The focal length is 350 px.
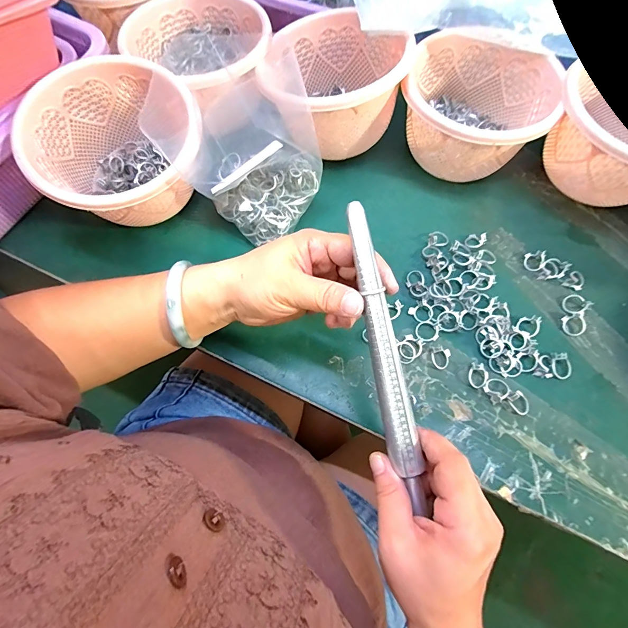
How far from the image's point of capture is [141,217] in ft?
1.111

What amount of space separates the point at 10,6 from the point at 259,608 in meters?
0.441

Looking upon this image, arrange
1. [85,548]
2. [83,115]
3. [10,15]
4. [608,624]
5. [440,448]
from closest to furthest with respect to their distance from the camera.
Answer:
[85,548], [440,448], [10,15], [83,115], [608,624]

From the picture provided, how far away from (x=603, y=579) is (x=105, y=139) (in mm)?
1324

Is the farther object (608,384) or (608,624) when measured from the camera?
(608,624)

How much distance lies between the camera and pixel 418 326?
1.070ft

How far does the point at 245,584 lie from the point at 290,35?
0.471 m

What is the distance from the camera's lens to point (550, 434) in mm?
292

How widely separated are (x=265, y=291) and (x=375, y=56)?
0.320 meters

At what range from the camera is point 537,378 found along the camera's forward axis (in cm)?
30.8

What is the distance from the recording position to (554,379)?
308 mm

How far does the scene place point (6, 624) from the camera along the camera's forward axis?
4.64 inches

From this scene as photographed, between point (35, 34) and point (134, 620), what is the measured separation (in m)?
0.428

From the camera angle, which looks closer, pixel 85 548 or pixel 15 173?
pixel 85 548

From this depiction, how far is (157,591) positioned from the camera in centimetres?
14.7

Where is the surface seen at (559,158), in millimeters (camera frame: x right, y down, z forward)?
(239, -151, 342)

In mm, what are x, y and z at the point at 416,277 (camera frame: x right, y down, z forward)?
(101, -36, 345)

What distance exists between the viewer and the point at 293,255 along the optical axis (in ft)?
0.789

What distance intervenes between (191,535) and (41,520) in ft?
0.212

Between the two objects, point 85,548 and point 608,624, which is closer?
point 85,548

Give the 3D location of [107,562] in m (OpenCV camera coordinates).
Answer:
(-0.085, 0.102, 0.145)

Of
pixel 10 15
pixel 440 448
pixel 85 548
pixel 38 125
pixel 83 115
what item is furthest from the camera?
pixel 83 115

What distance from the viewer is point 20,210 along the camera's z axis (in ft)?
1.198
